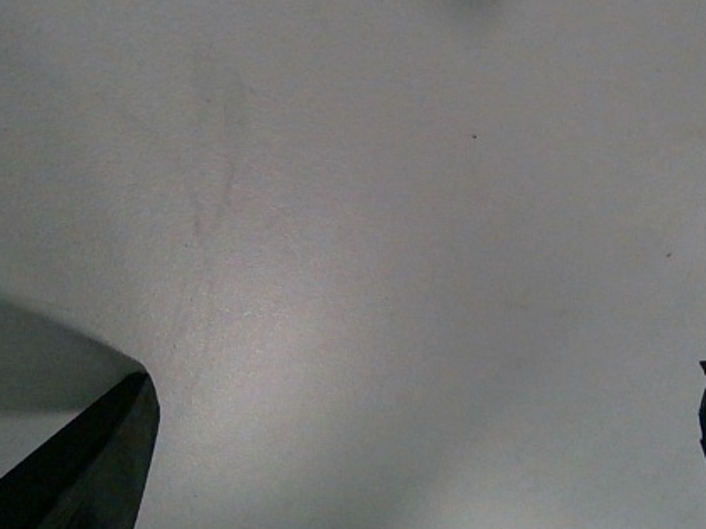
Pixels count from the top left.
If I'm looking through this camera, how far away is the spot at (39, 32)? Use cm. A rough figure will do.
7 cm
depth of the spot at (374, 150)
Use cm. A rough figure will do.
10 cm
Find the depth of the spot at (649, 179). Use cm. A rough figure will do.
14 cm
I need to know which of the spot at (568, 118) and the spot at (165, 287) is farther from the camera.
the spot at (568, 118)
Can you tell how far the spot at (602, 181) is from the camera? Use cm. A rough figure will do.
13 cm
